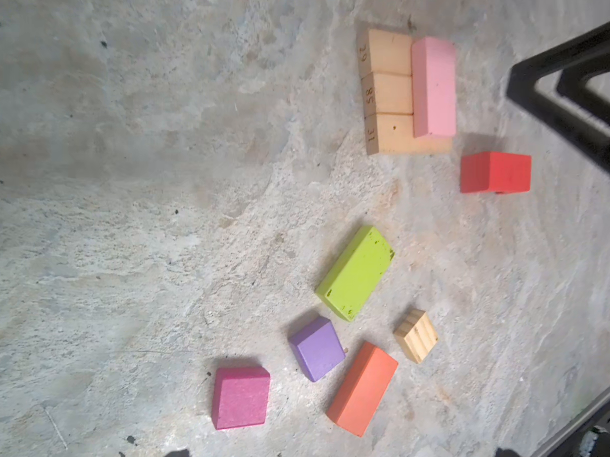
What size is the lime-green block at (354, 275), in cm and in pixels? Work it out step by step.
Real span ~ 6.1 cm
Opposite edges: (331, 309), (382, 236)
Apparent span = sqrt((382 - 331)**2 + (309 - 236)**2) = 89 px
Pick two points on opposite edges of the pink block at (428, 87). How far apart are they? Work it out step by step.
Real span ~ 3.2 cm
Opposite edges: (412, 87), (455, 87)
Apparent span = 455 - 412 = 43 px
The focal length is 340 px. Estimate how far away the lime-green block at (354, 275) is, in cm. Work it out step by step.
Distance = focal length * real span / apparent span = 340 * 6.1 / 89 = 23.3 cm
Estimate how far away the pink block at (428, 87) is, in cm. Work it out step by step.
Distance = focal length * real span / apparent span = 340 * 3.2 / 43 = 25.3 cm
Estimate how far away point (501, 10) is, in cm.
31.0
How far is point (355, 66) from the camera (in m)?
0.24
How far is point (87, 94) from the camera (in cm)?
16.4
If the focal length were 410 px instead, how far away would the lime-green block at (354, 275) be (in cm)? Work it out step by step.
Distance = focal length * real span / apparent span = 410 * 6.1 / 89 = 28.1 cm
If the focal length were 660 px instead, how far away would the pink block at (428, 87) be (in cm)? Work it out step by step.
Distance = focal length * real span / apparent span = 660 * 3.2 / 43 = 49.1 cm
